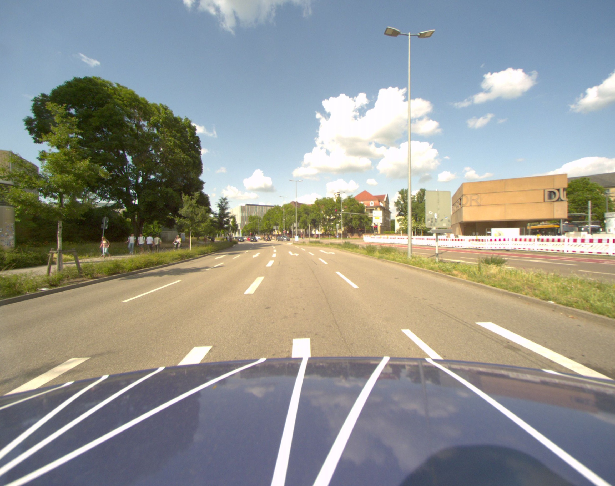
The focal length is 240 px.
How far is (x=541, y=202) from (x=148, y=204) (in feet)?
141

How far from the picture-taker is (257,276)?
1020cm

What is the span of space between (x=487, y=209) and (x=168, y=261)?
108 feet

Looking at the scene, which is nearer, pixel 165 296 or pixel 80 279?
pixel 165 296

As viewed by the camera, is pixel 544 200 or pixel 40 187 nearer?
pixel 40 187

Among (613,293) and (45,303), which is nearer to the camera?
(613,293)

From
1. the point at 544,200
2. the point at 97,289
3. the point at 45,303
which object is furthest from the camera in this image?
the point at 544,200

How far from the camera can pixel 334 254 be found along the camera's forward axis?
19142 mm

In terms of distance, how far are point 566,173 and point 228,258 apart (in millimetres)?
34861

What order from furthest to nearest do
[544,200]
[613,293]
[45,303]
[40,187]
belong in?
[544,200] → [40,187] → [45,303] → [613,293]

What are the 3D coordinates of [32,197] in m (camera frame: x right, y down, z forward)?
(-9.60, -1.57, 8.21)

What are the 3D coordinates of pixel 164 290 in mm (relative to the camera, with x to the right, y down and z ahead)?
(-4767, 1571, 7945)

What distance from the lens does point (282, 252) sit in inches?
917

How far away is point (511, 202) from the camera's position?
27.1 metres

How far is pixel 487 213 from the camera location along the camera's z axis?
28.1m

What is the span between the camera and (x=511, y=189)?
88.8ft

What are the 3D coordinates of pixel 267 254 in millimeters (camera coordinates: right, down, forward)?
(-3684, 1036, 21768)

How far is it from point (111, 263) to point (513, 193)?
120ft

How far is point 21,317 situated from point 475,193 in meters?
35.9

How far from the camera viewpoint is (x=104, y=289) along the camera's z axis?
8.40 meters

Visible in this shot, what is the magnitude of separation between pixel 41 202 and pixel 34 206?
1.98 ft

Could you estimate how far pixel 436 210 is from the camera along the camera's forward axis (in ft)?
34.0

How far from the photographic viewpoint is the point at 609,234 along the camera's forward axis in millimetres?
17542
